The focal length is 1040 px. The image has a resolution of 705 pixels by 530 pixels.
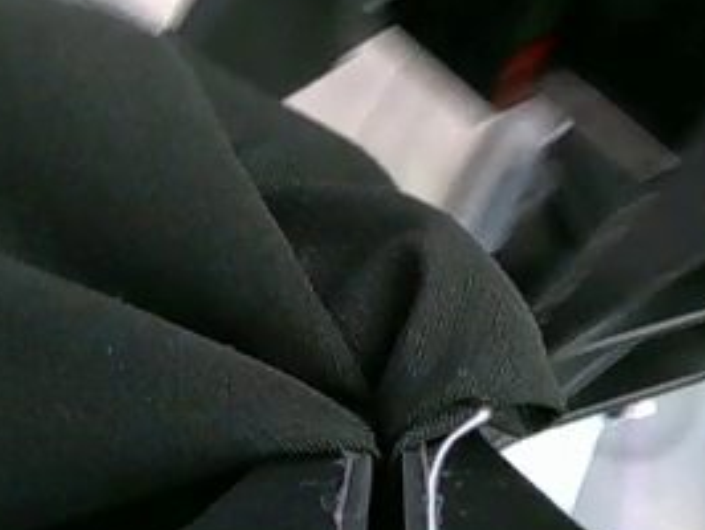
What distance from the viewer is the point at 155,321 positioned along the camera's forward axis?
0.120m

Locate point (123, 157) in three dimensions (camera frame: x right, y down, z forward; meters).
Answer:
(-0.029, -0.014, 0.131)

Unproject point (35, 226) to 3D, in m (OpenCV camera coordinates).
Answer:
(-0.040, -0.005, 0.132)

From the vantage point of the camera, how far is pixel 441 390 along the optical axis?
112 millimetres

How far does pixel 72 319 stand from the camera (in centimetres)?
12.0

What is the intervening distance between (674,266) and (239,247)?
7.4cm

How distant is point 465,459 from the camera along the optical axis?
0.099m

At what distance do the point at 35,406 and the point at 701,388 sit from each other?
587mm

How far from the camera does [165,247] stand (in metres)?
0.128

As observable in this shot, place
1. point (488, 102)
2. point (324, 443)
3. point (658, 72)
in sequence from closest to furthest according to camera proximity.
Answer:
point (324, 443) → point (658, 72) → point (488, 102)

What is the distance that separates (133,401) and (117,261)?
0.022 m

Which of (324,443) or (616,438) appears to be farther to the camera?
(616,438)

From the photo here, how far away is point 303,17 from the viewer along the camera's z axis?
22.4 centimetres

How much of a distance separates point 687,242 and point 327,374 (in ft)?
0.239

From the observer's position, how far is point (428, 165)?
598 mm

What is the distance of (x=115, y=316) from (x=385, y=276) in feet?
0.107

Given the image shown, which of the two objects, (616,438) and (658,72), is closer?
(658,72)

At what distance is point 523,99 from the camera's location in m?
0.235

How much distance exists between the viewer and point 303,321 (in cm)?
12.3

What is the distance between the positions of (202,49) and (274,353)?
0.345 feet

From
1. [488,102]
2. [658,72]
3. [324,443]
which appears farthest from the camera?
[488,102]

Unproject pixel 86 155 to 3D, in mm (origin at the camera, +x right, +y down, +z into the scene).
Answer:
(-33, -14, 131)

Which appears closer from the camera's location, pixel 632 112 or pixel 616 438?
pixel 632 112
